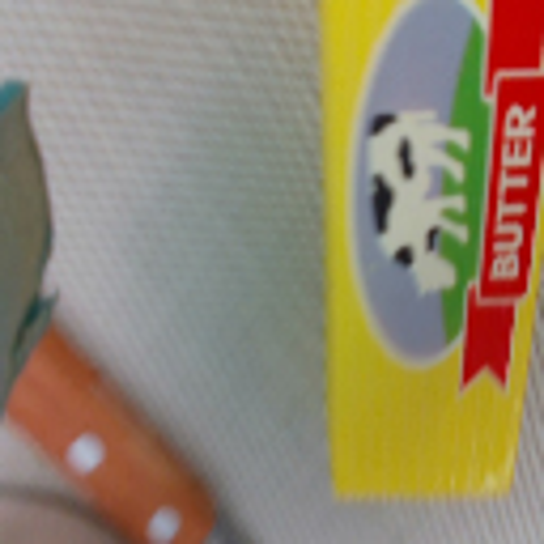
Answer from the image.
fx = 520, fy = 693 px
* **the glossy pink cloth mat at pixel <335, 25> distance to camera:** glossy pink cloth mat not found
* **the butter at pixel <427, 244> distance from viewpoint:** 86 millimetres
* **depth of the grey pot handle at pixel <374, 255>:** not in view
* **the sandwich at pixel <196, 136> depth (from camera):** sandwich not visible
